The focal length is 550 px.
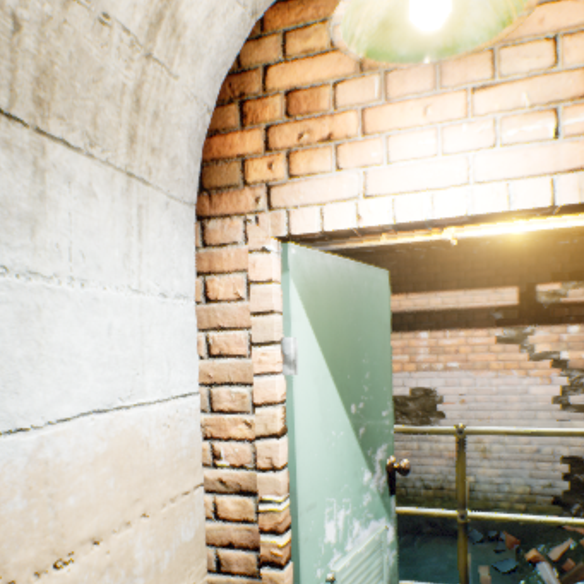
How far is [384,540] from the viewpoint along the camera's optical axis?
98.7 inches

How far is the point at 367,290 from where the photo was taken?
8.51 feet

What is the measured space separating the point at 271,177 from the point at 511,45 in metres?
0.79

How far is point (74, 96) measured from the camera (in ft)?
4.55

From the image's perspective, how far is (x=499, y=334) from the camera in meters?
6.05

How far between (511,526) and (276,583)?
16.4 ft

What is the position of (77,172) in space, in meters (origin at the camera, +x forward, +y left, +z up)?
(1.41, 0.54, 0.29)

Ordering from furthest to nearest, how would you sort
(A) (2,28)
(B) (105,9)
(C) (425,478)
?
1. (C) (425,478)
2. (B) (105,9)
3. (A) (2,28)

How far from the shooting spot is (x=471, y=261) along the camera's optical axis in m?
6.07

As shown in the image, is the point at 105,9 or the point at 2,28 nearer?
the point at 2,28

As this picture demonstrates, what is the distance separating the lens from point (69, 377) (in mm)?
1310

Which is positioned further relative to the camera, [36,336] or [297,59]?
[297,59]

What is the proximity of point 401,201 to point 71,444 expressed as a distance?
1180mm

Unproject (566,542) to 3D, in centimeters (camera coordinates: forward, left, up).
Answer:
(546, -282, -259)

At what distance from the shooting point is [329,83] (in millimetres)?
1882

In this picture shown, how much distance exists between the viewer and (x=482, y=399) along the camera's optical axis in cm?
612

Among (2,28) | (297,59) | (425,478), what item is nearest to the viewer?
(2,28)

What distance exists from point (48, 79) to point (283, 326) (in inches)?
40.0

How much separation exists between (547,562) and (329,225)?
524cm

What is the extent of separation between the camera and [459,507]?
312 centimetres

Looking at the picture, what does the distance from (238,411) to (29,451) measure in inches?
32.8

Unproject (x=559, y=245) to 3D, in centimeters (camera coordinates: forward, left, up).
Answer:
(579, -270, 42)

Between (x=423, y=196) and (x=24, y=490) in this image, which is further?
(x=423, y=196)
